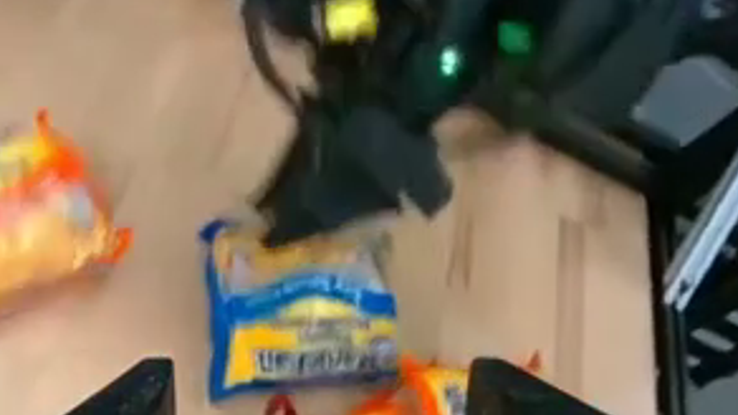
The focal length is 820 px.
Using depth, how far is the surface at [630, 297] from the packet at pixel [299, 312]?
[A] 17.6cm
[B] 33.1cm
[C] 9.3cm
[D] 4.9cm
B
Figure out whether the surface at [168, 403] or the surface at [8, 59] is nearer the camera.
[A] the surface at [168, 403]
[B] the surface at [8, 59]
A
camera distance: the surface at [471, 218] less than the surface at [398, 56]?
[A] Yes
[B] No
B
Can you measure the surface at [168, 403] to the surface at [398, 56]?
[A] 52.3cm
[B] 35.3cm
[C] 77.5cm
B
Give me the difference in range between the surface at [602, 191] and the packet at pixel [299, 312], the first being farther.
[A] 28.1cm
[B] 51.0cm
A
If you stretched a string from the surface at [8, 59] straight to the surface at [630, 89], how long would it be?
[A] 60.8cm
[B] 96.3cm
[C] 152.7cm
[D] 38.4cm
D
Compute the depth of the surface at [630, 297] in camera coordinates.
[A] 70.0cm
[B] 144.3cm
A
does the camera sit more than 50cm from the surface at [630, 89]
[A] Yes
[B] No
B
